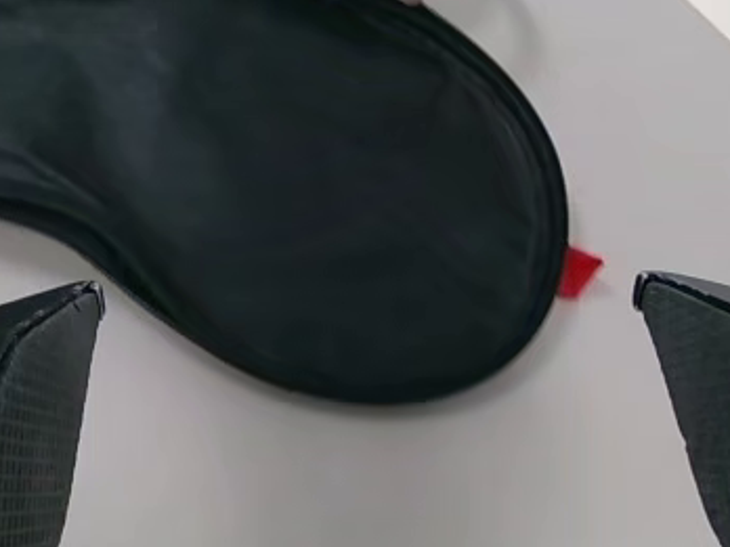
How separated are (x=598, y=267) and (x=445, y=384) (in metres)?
0.095

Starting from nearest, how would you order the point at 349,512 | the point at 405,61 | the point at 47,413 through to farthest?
the point at 47,413 < the point at 349,512 < the point at 405,61

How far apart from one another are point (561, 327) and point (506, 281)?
2.8cm

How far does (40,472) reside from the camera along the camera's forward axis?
0.263 ft

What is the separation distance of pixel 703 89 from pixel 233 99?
0.845 feet

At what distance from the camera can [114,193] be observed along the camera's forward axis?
0.902 feet

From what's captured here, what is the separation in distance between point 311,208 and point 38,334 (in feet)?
0.726

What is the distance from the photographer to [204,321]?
265mm

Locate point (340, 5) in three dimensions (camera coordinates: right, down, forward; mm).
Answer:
(-10, -113, 345)

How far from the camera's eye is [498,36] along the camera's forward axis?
0.400 metres

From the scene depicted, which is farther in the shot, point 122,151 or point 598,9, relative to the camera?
point 598,9

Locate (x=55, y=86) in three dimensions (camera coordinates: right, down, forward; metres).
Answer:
(-0.112, -0.068, 0.289)

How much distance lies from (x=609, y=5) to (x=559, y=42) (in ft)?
0.198

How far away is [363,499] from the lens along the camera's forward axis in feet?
0.838

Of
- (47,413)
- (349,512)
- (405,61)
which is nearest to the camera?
(47,413)

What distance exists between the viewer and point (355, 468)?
261mm

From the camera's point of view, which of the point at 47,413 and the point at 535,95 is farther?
the point at 535,95

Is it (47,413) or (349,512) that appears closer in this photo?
(47,413)

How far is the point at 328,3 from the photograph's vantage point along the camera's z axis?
344 mm

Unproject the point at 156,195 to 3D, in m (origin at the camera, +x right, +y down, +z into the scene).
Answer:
(-0.072, -0.027, 0.280)

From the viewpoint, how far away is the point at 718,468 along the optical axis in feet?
0.301

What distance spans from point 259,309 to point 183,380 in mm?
34

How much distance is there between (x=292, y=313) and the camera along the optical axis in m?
0.277
